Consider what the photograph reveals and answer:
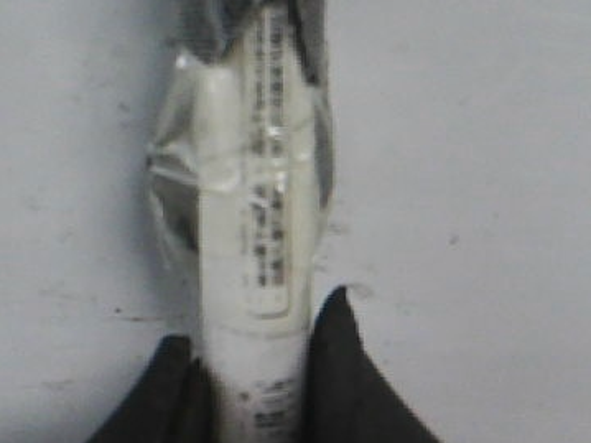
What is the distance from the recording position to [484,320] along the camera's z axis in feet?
0.468

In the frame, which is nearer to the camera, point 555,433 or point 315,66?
point 315,66

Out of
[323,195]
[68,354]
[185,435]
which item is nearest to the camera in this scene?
[185,435]

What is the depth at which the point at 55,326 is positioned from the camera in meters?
0.140

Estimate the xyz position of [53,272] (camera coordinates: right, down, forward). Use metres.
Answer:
(-0.041, 0.009, 0.137)

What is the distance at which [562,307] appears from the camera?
14.3cm

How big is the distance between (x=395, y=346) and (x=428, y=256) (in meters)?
0.018

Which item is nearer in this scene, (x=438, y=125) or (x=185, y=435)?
(x=185, y=435)

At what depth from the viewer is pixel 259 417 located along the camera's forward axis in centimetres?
11.1

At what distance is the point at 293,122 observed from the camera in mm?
110

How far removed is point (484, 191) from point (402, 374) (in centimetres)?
3.6

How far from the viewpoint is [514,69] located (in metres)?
0.131

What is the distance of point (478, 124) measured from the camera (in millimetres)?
133

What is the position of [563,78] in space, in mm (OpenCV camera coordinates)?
(43, -23, 131)

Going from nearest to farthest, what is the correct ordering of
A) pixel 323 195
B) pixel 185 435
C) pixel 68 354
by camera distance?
pixel 185 435 < pixel 323 195 < pixel 68 354

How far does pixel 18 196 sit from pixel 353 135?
0.184 feet

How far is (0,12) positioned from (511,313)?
3.86 inches

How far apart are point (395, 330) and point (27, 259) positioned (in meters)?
0.065

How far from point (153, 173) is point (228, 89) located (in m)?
0.019

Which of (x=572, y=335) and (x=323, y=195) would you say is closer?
(x=323, y=195)

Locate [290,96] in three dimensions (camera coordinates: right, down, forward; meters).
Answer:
(-0.001, -0.017, 0.110)

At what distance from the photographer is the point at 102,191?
133mm

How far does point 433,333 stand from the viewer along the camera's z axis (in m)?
0.143
